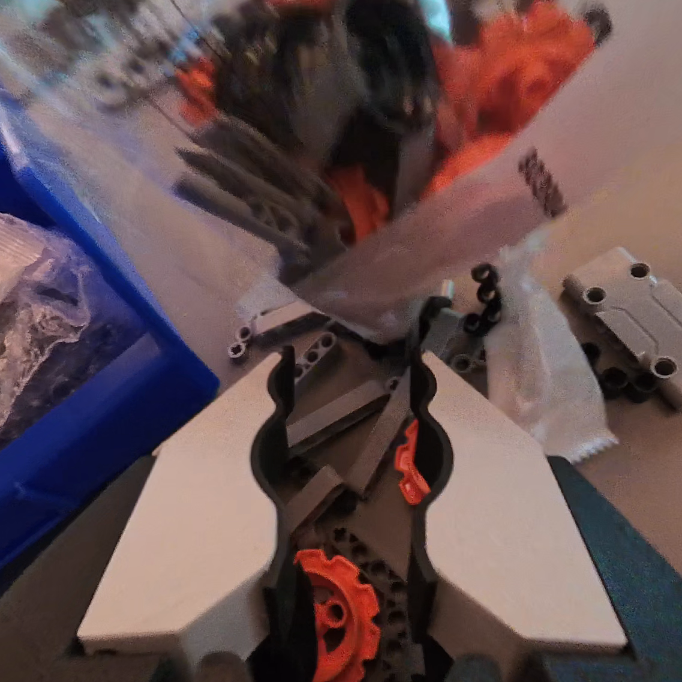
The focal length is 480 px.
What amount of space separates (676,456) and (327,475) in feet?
0.339

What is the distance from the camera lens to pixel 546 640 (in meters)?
0.056

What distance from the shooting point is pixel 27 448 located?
0.141m

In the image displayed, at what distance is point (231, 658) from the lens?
0.055 metres

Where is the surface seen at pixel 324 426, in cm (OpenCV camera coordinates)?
(-0.5, 3.1, 16.3)

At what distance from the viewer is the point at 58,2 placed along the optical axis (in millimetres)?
84

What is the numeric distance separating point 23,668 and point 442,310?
14.5 centimetres

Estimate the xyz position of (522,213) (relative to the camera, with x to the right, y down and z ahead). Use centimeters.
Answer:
(3.9, -2.6, 10.7)

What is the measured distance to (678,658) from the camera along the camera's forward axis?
0.177ft

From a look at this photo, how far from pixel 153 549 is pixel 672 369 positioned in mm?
149

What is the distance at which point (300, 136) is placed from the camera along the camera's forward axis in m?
0.098

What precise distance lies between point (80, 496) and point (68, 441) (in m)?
0.027

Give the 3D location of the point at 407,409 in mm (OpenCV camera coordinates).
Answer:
(22, 25, 159)

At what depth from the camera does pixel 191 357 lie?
148mm

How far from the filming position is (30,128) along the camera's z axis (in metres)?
0.102

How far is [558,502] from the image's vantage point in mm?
78
